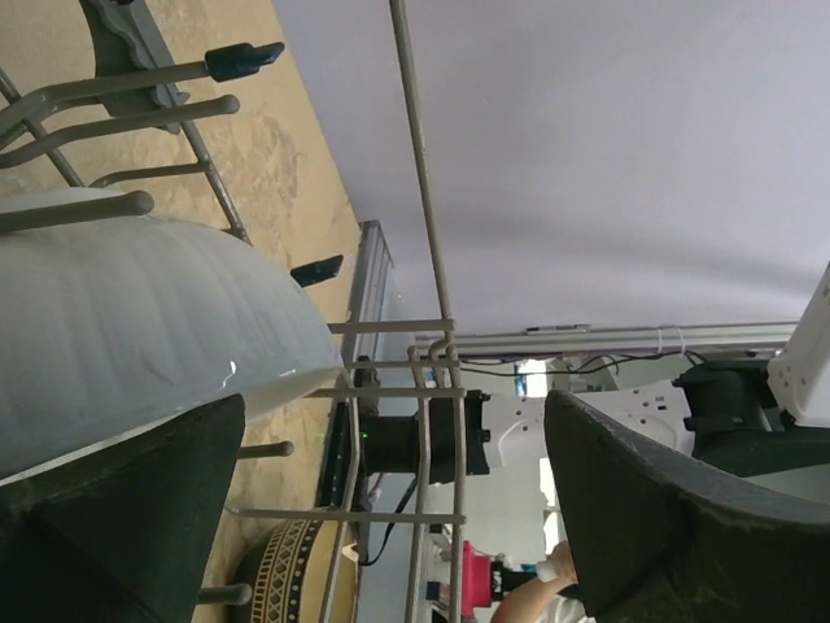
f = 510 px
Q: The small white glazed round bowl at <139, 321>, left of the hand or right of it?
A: Should be left.
